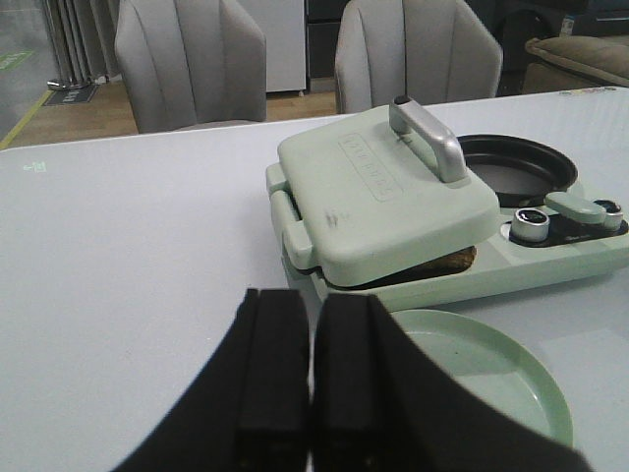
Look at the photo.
Prompt: Find the real distance, not the image one, between the point at (610, 171) and the point at (526, 129). Use a full sentence.
Response: Measured point to point, the point at (610, 171) and the point at (526, 129) are 184 mm apart.

Prompt: Find the real distance, not the image one, between the point at (146, 123) and the point at (570, 102). Use a full sentence.
Response: Measured point to point, the point at (146, 123) and the point at (570, 102) are 1217 mm apart.

Prompt: Find the real distance, not the image one, between the point at (234, 431) and the point at (399, 269). Use a full sentence.
Response: Measured point to point, the point at (234, 431) and the point at (399, 269) are 352 mm apart.

Prompt: Is the point at (146, 123) nearer the camera than the point at (526, 129), or is it the reverse? Use a full sentence.
Response: Looking at the point at (146, 123) and the point at (526, 129), the camera sits closer to the point at (526, 129).

Prompt: If I'm looking through this camera, how far away is the point at (399, 269)? Use a full sentence.
Response: In this image, the depth of the point at (399, 269) is roughly 410 mm.

